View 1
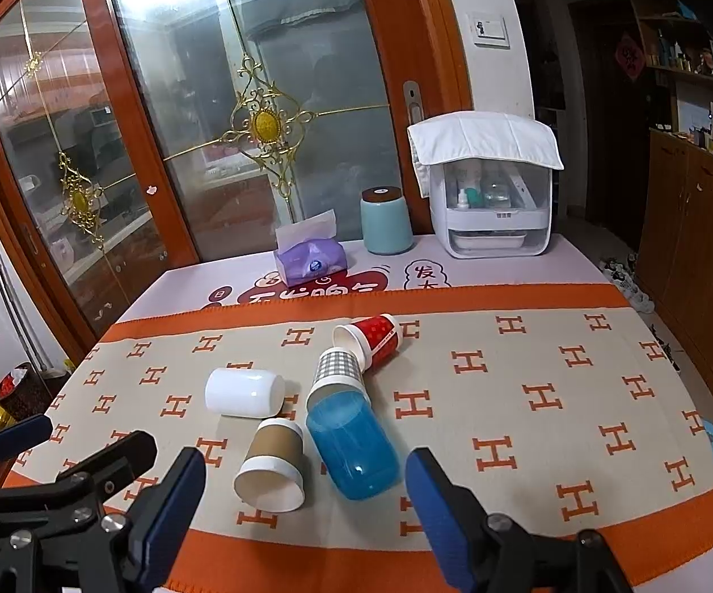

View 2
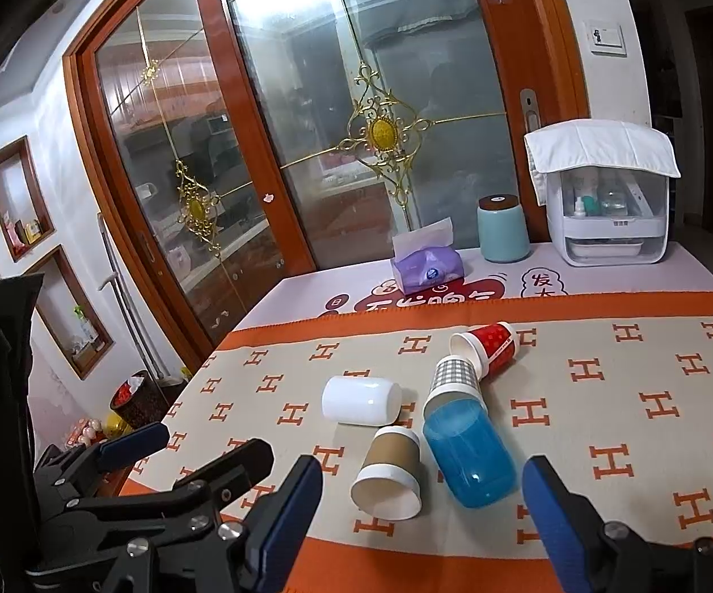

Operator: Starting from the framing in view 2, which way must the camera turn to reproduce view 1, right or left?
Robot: right
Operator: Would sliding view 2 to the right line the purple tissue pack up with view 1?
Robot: no
